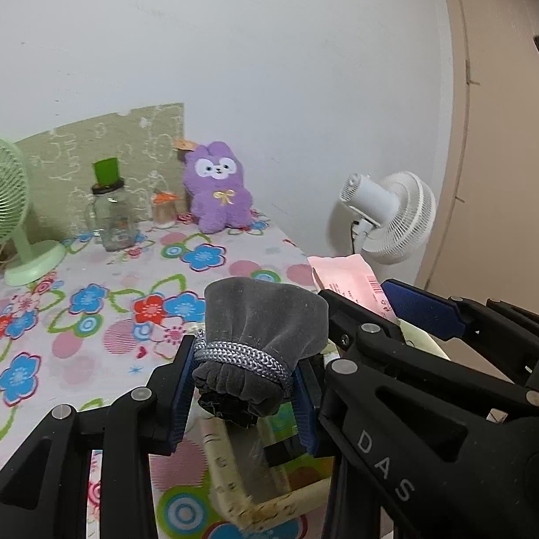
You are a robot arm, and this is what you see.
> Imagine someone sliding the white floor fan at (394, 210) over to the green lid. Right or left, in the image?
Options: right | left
left
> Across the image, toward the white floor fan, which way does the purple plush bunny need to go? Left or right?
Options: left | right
right
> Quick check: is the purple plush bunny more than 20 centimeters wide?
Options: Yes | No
No
